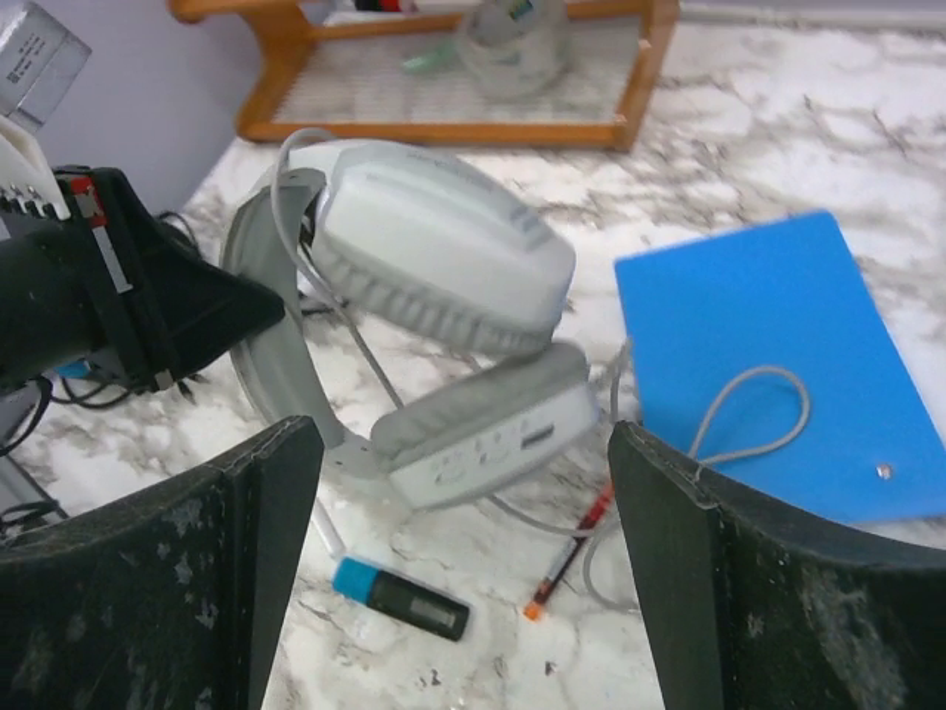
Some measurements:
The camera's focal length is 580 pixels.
Operator: Suppose the image is cut down the middle and the two halves trade places. Would the part of the blue board located at (773,295) then sit in the left-hand half?
Robot: Yes
Operator: Should a hand pushing the blue-tipped plug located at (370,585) toward the gripper rest on its left side, camera's view?
Robot: Yes
